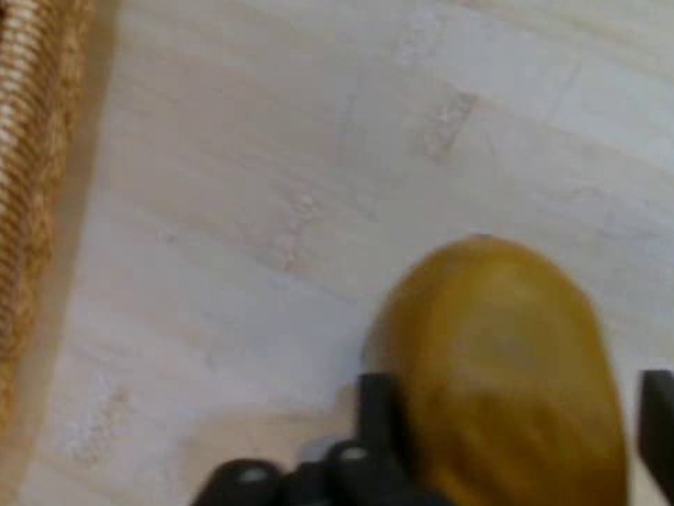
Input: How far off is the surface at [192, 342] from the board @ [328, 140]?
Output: Measured in 3D, the distance from the board @ [328, 140] to the surface at [192, 342] is 71 mm.
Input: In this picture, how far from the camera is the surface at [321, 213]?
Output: In camera coordinates, the surface at [321, 213] has a depth of 247 mm.
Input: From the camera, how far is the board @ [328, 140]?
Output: The board @ [328, 140] lies at roughly 252 mm from the camera.
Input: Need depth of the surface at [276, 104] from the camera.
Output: The camera sees the surface at [276, 104] at a depth of 257 mm.
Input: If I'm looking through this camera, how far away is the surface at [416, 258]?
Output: Seen from the camera, the surface at [416, 258] lies at a depth of 241 mm.
